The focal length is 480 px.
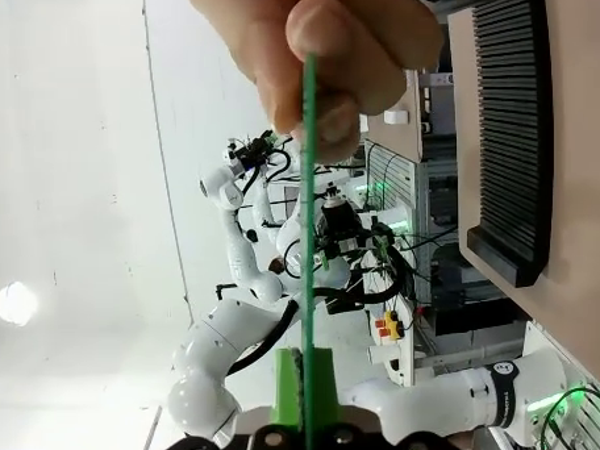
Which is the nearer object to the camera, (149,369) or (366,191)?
(366,191)

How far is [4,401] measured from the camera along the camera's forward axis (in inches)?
154.87

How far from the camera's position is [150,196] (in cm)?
527.8

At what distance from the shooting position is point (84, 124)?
4924mm

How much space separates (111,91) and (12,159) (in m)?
1.45

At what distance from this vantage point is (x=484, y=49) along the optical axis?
0.63m

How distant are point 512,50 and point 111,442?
412.1cm

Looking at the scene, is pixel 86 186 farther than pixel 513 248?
Yes

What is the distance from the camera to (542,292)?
0.59 meters

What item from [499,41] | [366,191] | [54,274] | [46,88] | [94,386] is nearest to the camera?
[499,41]

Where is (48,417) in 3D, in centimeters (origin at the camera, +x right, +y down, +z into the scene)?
(-239.0, 181.0, 378.4)

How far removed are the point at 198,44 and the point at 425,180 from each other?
3.94 m

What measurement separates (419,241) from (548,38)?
133.9 cm

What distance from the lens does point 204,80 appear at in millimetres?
4988

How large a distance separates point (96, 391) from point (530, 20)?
4.80m

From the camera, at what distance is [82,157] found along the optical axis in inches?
197.23

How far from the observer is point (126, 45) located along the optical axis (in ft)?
15.66

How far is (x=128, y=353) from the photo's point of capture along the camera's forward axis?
4948 millimetres

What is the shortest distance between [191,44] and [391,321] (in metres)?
4.01

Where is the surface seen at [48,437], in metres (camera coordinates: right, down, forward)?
(-2.259, 1.887, 3.521)

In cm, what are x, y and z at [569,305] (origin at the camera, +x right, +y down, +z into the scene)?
(33.6, 9.7, 51.8)

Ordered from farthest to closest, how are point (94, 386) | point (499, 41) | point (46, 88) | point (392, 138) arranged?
1. point (46, 88)
2. point (94, 386)
3. point (392, 138)
4. point (499, 41)

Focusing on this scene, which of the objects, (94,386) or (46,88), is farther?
(46,88)
